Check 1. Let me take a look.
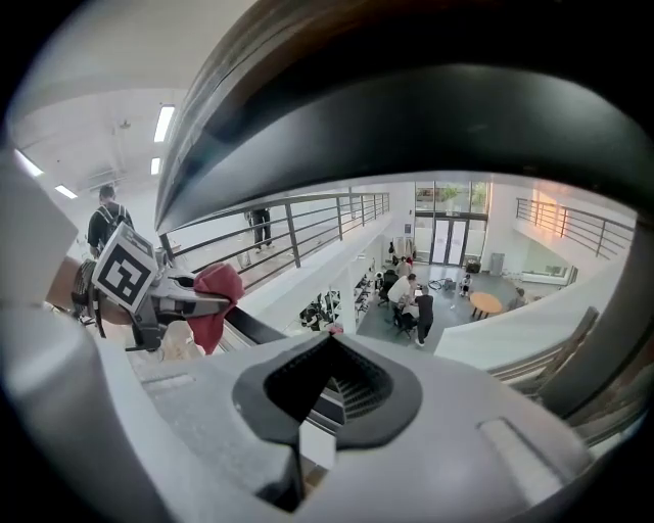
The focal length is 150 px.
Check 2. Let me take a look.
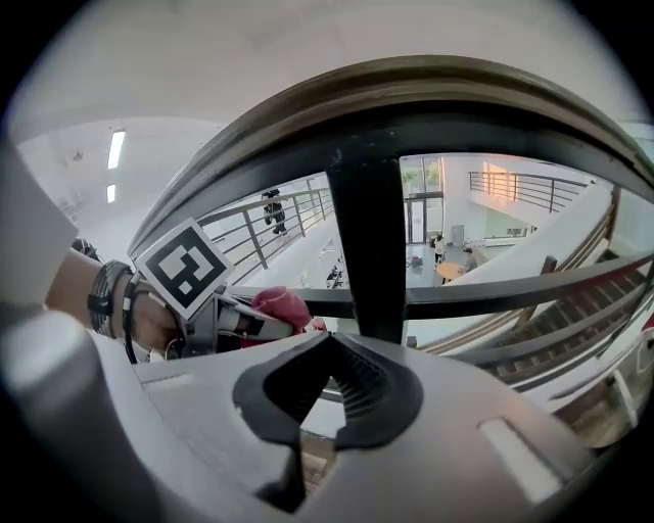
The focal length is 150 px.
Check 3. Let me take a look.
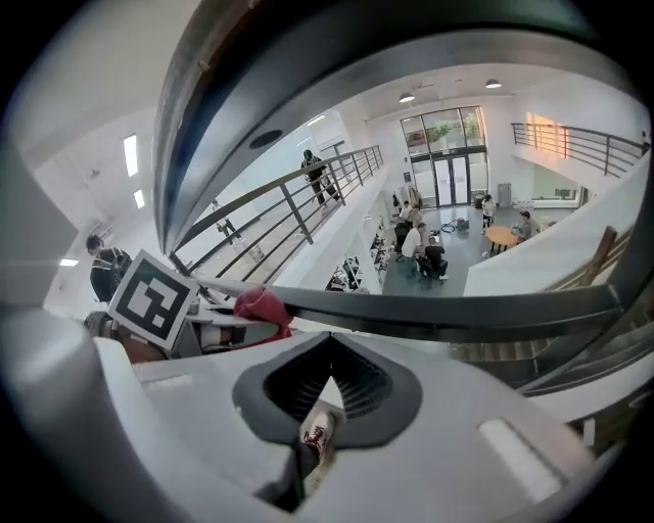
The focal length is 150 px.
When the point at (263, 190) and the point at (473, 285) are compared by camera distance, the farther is the point at (473, 285).
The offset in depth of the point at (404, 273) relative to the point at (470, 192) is -3 ft.
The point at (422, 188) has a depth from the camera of 21 ft.
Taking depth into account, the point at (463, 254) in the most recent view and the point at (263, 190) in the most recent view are 18 ft apart.
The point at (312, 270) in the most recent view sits 5 ft from the camera.
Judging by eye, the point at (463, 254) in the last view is 13 ft from the camera.
